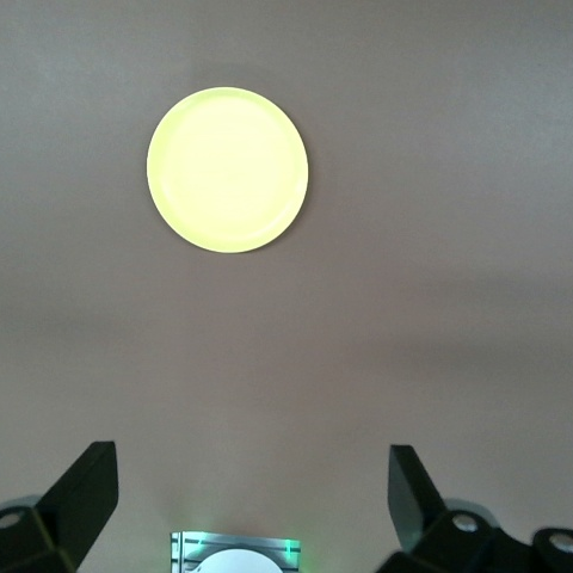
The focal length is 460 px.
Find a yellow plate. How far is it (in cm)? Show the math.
Pixel: (228, 172)
Edge pixels: (227, 87), (227, 251)
Size in the image = 251 - 87 = 164 px
Actual size ≈ 18.5 cm
Depth = focal length · actual size / size in the image = 460 · 18.5 / 164 = 51.9 cm
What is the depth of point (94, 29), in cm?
50.5
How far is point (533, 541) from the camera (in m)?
0.101
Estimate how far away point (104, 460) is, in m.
0.139
